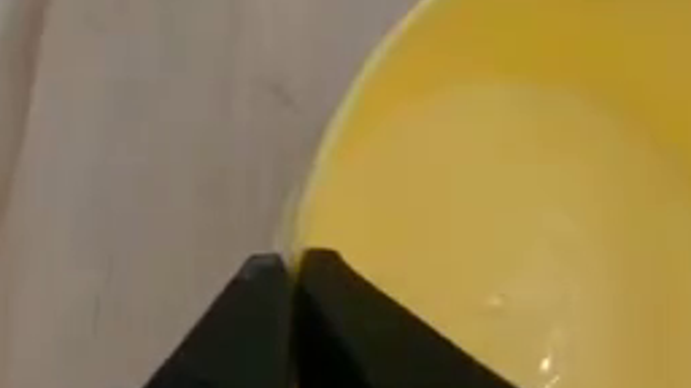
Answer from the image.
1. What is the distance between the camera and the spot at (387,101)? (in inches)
~5.3 inches
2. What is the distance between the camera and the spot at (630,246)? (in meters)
~0.159 meters
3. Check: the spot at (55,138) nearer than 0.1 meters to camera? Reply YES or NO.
NO
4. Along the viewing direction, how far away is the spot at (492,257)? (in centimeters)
~15.1 centimeters
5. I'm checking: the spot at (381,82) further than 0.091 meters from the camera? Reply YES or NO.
YES
